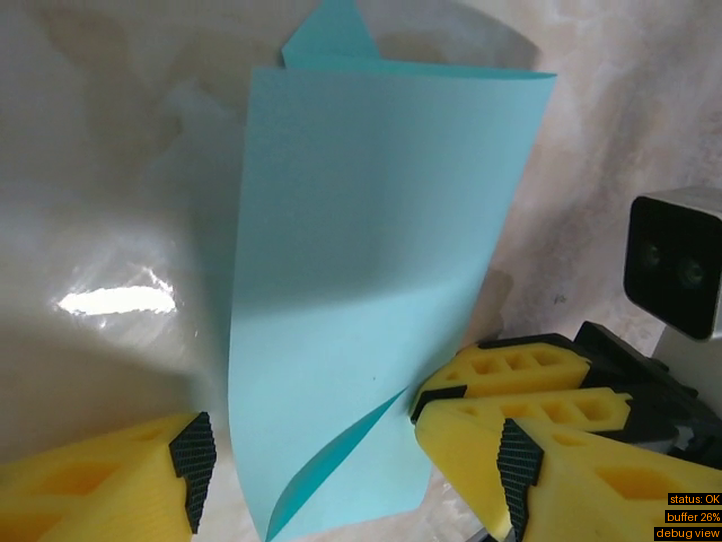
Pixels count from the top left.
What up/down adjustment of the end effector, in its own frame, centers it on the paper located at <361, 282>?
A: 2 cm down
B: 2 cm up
B
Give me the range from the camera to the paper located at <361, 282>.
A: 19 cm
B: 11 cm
B
